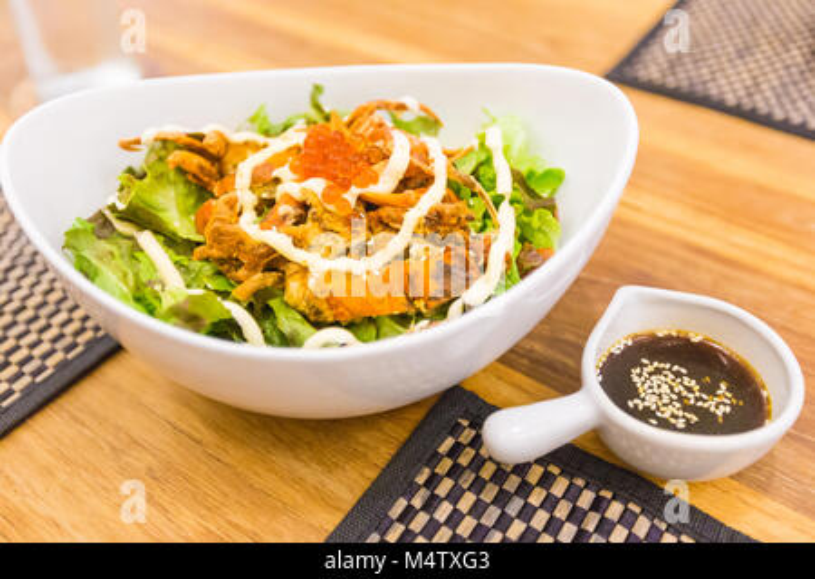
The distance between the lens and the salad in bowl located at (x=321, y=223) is 42 centimetres.
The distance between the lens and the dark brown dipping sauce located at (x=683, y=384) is 41 centimetres.
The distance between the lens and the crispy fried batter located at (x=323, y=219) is 42 centimetres.
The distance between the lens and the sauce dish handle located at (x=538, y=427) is 38 centimetres.
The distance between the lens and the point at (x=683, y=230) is 51 centimetres.
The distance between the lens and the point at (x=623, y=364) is 41 centimetres.
